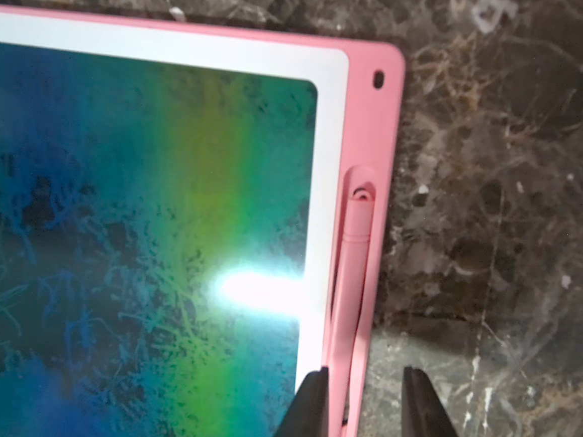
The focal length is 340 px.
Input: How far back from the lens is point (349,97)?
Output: 3.7 inches
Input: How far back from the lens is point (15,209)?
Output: 6.0 inches
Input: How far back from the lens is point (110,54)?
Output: 4.7 inches
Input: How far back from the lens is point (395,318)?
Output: 4.4 inches
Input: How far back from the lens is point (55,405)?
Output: 6.9 inches
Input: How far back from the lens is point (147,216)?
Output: 5.1 inches
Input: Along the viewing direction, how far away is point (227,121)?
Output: 4.4 inches
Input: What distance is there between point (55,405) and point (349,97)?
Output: 6.9 inches
